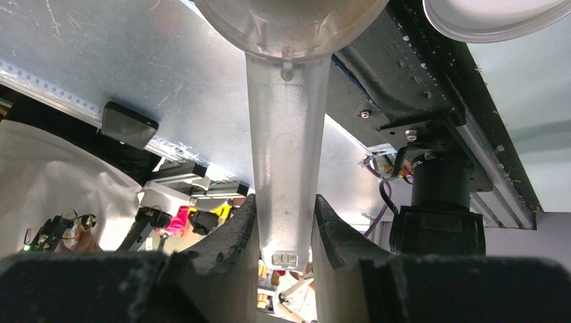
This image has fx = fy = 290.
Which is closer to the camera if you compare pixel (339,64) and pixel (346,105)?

pixel (339,64)

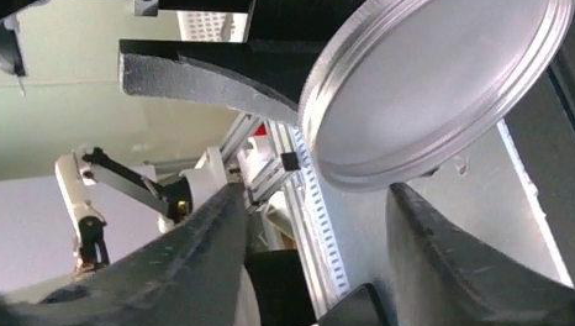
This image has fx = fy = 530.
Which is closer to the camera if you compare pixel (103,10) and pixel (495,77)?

pixel (495,77)

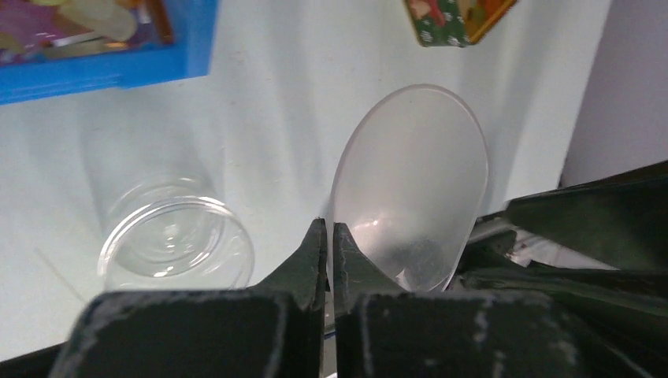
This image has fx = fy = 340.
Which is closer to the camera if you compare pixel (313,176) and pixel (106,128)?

pixel (106,128)

